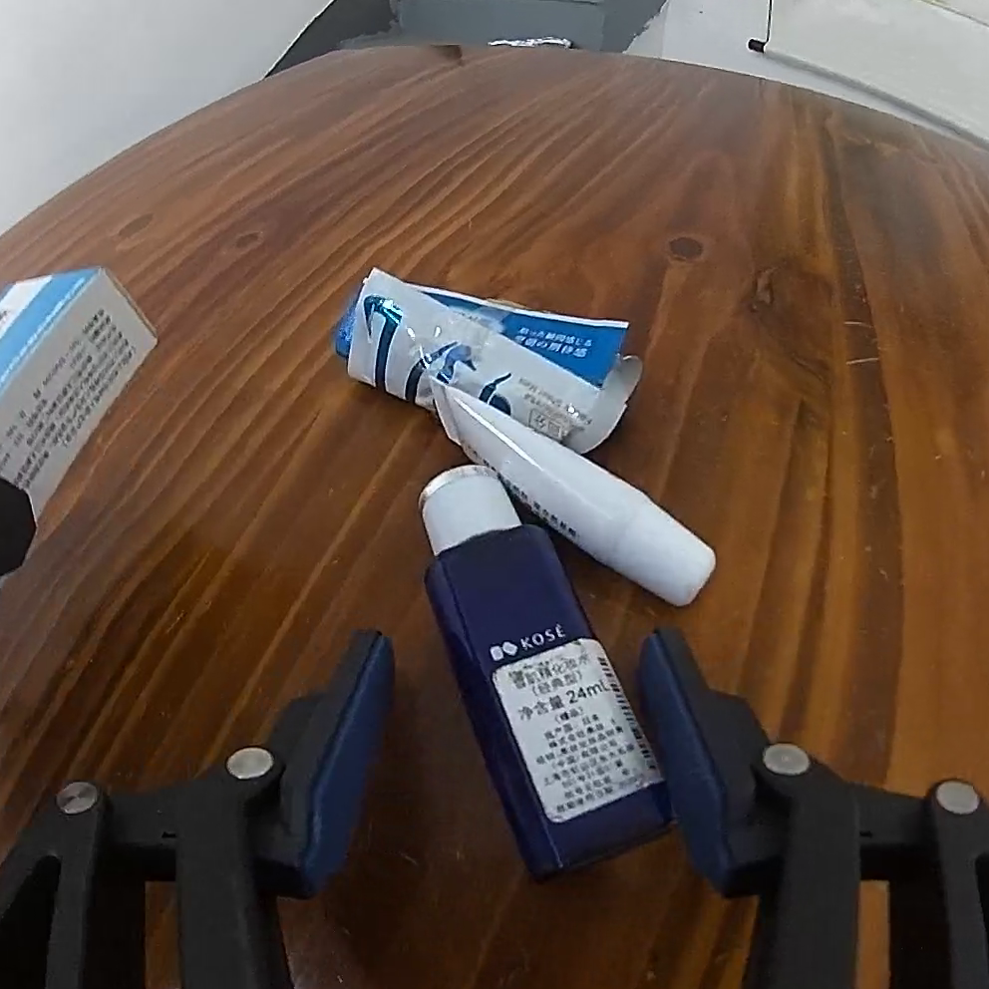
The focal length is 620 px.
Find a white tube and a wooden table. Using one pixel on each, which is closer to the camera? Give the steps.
White tube: at (587, 505), depth ≈ 13.3 cm
Wooden table: at (926, 406), depth ≈ 17.8 cm
Compare the depths: 13.3 < 17.8
Answer: white tube
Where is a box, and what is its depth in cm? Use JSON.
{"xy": [19, 396], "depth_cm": 9.0}
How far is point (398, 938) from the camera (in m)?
0.09
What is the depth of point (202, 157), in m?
0.38
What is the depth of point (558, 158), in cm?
31.0
